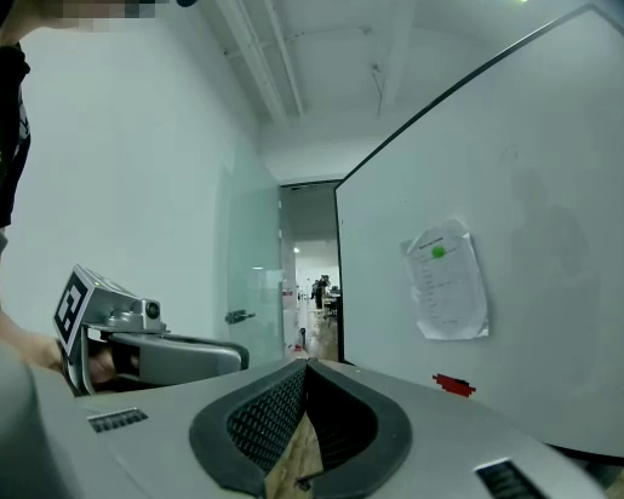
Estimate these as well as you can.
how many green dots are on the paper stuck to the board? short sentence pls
There is one green dot on the paper.

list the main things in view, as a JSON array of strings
["whiteboard", "paper sheet", "green dot", "red patch", "glass door", "door handle", "gripper jaws", "handheld device with black and white marker", "person", "white wall", "ceiling", "corridor"]

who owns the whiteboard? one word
Unknown

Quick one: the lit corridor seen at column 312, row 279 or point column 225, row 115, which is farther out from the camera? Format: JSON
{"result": "lit corridor seen at column 312, row 279"}

